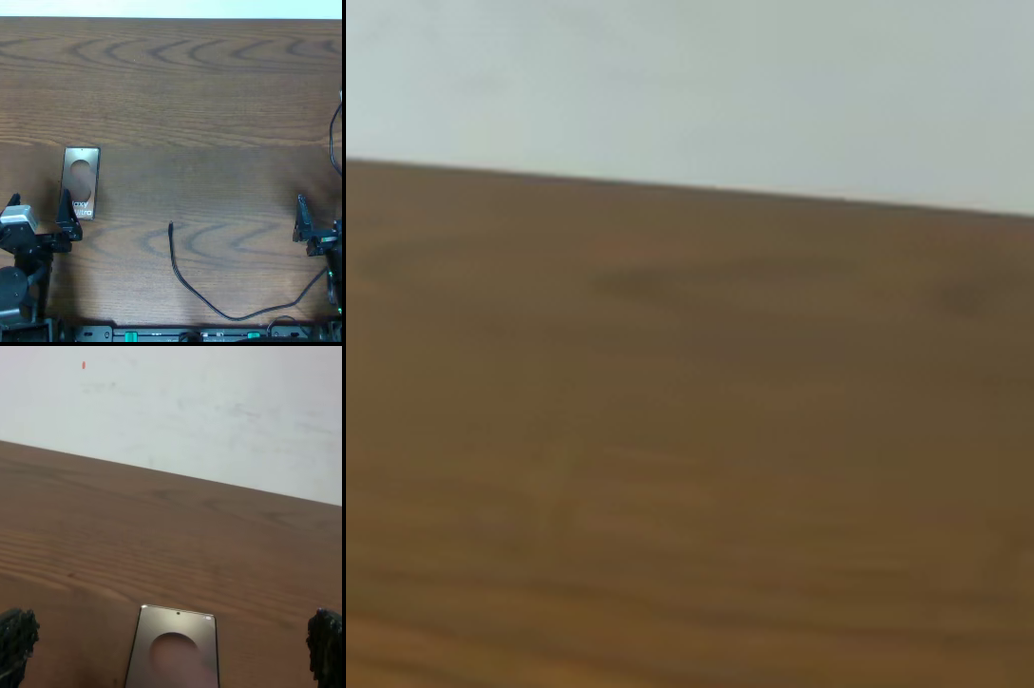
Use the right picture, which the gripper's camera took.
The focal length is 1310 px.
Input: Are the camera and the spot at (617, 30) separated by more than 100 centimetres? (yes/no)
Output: no
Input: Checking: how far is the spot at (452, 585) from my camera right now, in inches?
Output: about 14.8 inches
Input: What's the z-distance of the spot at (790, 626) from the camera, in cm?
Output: about 35.9 centimetres
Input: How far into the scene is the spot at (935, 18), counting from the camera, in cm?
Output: about 56.6 centimetres
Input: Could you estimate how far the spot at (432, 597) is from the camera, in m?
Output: about 0.373 metres
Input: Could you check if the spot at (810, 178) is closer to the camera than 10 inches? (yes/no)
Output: no
